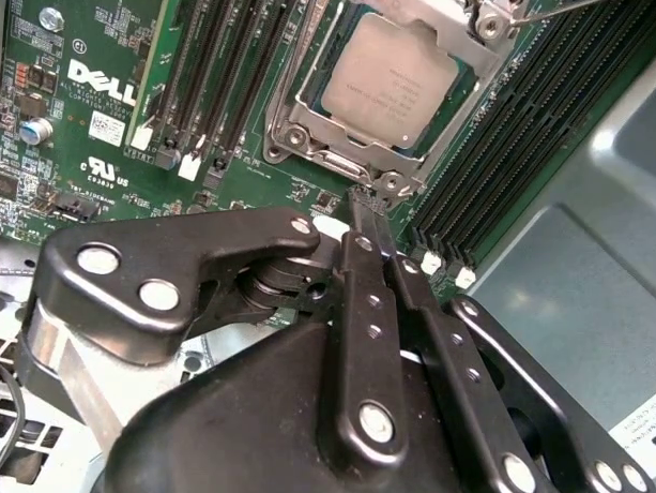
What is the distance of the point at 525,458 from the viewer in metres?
0.073

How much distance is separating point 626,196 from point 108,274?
174mm

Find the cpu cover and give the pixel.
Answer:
(445, 32)

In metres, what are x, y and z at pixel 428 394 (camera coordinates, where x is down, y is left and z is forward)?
(0.031, -0.021, 0.088)

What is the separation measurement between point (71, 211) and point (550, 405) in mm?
193

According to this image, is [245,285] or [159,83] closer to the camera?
[245,285]

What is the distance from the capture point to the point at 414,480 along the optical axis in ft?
0.220

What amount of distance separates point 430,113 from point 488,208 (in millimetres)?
59

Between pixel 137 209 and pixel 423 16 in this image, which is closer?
pixel 423 16

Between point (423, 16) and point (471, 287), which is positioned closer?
point (423, 16)

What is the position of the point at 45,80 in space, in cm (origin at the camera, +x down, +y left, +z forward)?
(-6.4, 10.9, 16.1)

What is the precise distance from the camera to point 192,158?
0.165 m

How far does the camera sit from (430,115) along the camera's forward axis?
0.548ft

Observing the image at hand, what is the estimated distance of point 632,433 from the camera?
127 millimetres

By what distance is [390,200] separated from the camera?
195mm

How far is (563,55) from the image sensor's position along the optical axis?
163 mm

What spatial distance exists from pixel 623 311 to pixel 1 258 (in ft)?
0.940

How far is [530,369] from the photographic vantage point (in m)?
0.108
